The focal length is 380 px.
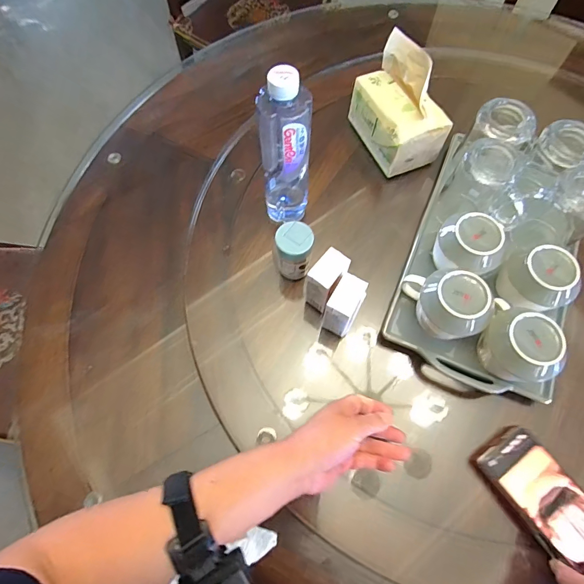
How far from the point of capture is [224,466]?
342mm

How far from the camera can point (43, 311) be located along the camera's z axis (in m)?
0.62

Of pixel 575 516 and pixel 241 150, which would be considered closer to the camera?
pixel 575 516

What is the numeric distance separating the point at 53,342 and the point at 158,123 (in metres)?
0.47

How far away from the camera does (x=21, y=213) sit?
5.619 feet

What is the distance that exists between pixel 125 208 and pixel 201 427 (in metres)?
0.42

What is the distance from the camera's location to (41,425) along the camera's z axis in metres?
0.56

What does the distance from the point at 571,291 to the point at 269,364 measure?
0.40 m

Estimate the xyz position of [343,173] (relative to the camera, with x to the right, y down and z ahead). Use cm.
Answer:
(8.7, -19.9, 62.9)

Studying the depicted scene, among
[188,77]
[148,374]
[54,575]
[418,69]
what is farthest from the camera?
[188,77]

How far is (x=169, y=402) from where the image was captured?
576 millimetres

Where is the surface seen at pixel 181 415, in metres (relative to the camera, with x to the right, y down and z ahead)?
(-0.168, 0.188, 0.571)

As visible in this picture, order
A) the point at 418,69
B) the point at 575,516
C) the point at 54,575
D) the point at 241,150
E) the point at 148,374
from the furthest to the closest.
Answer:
the point at 241,150, the point at 148,374, the point at 418,69, the point at 575,516, the point at 54,575

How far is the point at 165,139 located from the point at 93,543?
0.69 m

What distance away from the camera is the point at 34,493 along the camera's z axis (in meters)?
0.52

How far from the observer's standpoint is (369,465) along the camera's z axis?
40.6 centimetres

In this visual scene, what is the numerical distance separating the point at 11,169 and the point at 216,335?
163.9 centimetres

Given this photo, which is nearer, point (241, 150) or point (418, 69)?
point (418, 69)

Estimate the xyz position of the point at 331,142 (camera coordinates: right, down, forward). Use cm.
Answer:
(6.8, -26.0, 65.4)

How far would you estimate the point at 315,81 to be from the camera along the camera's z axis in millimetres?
709

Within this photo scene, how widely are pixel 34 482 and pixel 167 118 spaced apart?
2.213 ft

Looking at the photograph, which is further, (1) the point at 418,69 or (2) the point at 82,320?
(2) the point at 82,320

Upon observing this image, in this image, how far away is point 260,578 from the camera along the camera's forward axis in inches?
18.71
